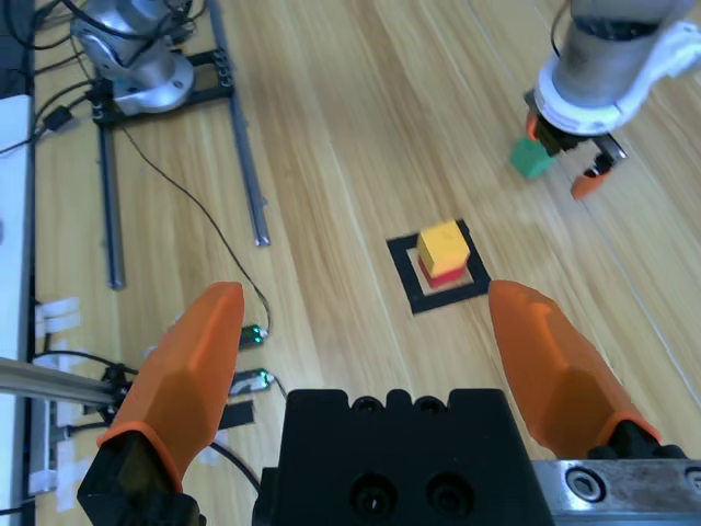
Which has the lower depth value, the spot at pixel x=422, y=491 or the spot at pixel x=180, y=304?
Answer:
the spot at pixel x=422, y=491
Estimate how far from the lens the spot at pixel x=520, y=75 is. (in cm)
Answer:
63 cm
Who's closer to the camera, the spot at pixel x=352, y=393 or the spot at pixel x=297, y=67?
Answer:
the spot at pixel x=352, y=393
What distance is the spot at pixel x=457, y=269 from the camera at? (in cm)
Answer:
48 cm
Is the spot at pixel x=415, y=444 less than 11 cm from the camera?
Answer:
yes
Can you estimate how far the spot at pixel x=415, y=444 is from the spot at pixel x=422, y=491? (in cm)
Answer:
1 cm
